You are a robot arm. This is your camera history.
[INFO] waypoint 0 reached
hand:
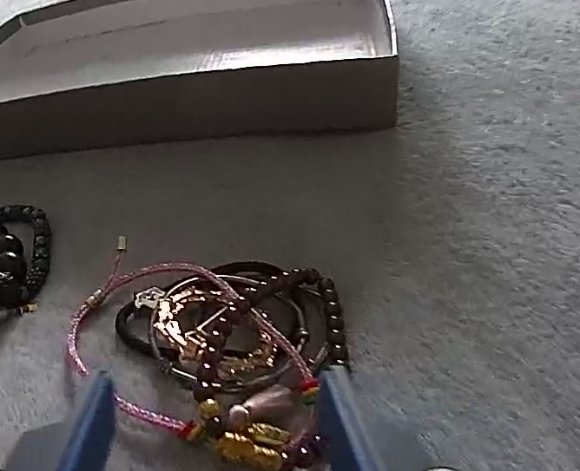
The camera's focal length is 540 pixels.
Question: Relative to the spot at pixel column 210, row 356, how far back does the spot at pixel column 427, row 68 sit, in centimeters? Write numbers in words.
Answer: Thirteen centimetres

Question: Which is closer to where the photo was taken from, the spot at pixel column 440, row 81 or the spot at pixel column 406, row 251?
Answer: The spot at pixel column 406, row 251

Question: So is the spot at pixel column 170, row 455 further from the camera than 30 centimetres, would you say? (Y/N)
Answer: N

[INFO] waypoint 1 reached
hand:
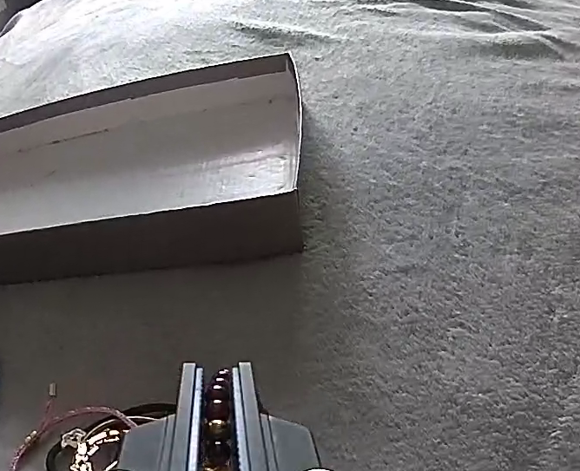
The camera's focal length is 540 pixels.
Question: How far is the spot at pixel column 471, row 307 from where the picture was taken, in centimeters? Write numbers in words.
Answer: Twenty-one centimetres

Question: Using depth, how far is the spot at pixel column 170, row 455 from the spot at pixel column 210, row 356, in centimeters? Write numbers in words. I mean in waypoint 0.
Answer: Three centimetres

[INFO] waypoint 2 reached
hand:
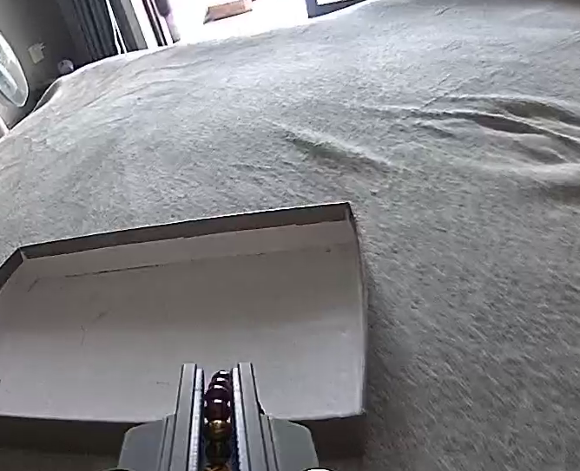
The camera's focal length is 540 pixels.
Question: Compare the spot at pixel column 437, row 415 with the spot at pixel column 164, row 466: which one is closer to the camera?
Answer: The spot at pixel column 164, row 466

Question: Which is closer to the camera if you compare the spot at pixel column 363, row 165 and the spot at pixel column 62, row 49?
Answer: The spot at pixel column 363, row 165

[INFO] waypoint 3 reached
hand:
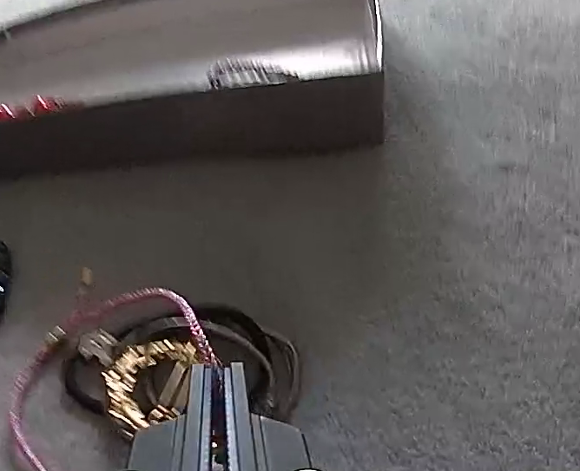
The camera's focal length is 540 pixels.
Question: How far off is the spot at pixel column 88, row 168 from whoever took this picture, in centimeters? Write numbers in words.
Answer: Twenty-four centimetres

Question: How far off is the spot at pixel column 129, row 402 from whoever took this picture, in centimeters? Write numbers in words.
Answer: Thirteen centimetres

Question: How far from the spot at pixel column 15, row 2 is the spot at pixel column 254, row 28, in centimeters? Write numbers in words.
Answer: Forty-five centimetres

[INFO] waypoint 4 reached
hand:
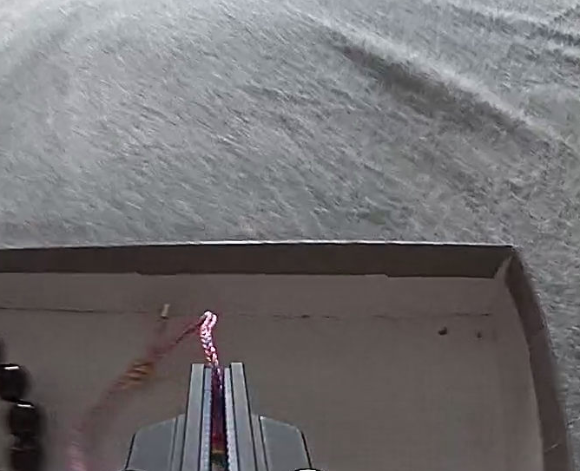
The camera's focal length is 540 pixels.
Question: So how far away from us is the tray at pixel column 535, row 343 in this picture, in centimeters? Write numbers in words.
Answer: Fourteen centimetres

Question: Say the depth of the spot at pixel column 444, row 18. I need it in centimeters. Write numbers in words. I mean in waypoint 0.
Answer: Thirty-two centimetres

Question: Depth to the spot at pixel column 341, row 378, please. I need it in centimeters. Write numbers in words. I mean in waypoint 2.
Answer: Twenty-nine centimetres

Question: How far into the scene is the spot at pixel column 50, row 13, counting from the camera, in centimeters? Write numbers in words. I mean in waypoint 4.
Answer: Forty-nine centimetres

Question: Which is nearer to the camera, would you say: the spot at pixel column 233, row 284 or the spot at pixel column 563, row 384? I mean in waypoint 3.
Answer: The spot at pixel column 563, row 384

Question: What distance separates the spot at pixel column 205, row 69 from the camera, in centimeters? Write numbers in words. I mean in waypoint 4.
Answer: Thirty-four centimetres

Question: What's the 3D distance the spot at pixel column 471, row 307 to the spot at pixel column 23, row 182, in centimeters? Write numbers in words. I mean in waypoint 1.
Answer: Thirty-three centimetres

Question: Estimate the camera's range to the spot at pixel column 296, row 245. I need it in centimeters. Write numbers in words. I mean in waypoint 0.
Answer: Nineteen centimetres

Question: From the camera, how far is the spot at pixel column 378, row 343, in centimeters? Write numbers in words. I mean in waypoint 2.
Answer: Thirty-one centimetres

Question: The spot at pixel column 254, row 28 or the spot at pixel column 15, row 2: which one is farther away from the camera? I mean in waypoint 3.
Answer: The spot at pixel column 15, row 2

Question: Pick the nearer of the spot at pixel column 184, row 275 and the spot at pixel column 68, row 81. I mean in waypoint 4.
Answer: The spot at pixel column 184, row 275

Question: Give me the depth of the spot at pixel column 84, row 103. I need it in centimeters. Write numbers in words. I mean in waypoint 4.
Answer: Thirty-three centimetres

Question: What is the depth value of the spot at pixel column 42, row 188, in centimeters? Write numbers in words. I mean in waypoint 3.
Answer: Twenty-three centimetres

